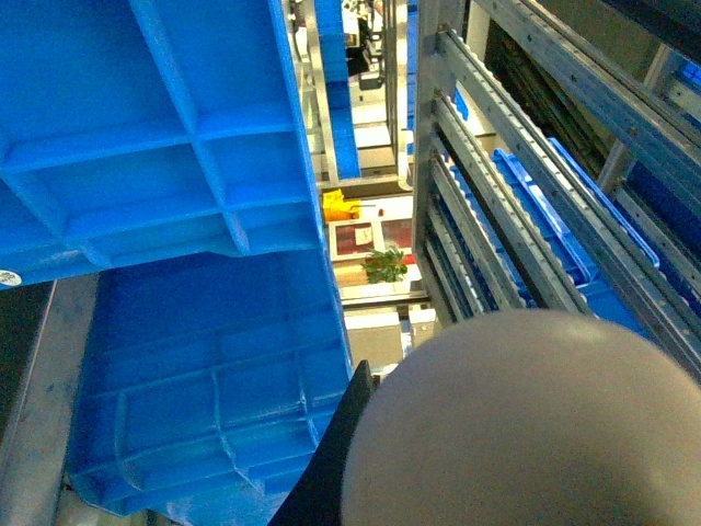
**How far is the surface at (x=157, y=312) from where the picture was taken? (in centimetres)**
I'd say 28.5 centimetres.

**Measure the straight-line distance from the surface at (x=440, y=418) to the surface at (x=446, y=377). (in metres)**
About 0.007 metres, straight-line.

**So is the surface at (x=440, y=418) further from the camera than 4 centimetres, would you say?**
Yes

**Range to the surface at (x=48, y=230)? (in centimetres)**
Close to 12.5 centimetres.

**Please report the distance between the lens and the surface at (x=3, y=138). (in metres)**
0.118 metres, roughly.

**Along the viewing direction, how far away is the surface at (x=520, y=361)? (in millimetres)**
70 millimetres or so.

